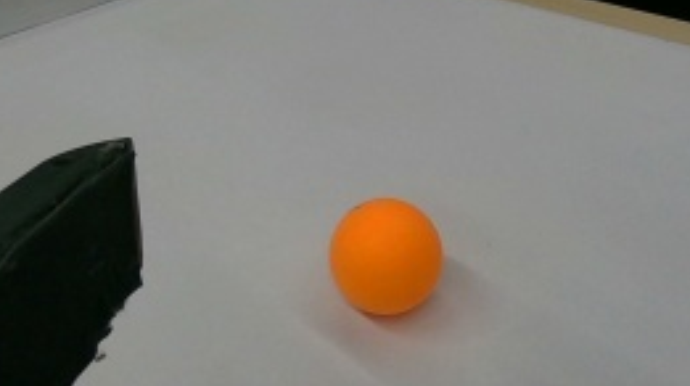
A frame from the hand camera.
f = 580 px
Relative to the camera, the orange ping-pong ball sits at a depth of 18.1 centimetres.
Side to side, the width of the orange ping-pong ball is about 3.7 centimetres.
